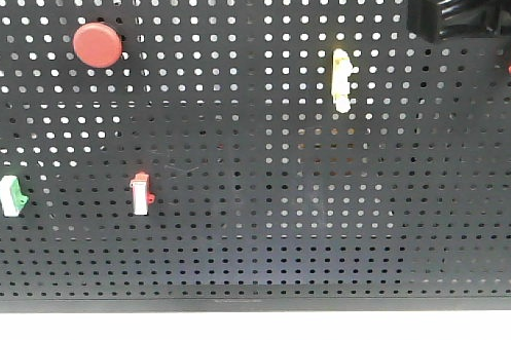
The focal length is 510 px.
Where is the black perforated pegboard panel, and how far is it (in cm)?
(178, 96), 46.4 cm
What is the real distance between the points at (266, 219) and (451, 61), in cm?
24.0
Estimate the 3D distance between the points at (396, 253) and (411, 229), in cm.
3.5
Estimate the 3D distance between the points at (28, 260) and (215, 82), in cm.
29.8
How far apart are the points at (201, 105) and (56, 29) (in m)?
0.14
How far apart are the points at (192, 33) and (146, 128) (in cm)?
10.6
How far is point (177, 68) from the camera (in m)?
0.45
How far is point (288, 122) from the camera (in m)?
0.48
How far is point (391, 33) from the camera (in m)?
0.44
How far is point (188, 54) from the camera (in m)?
0.45
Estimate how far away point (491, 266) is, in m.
0.56
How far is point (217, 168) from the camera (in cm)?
50.2
